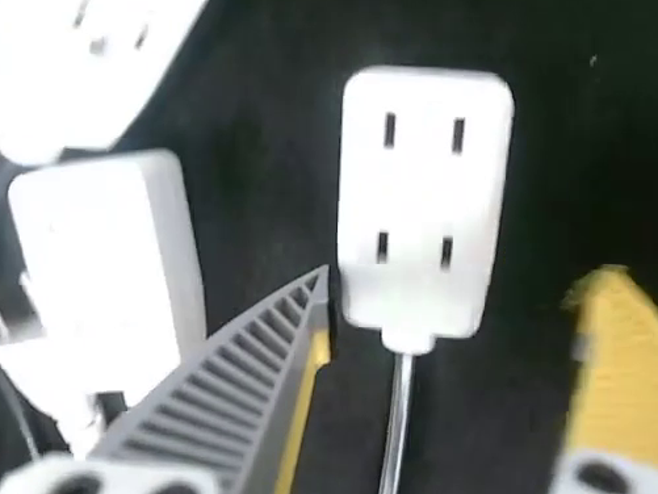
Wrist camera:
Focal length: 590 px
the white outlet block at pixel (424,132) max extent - 60 mm
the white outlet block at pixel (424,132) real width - 33 mm
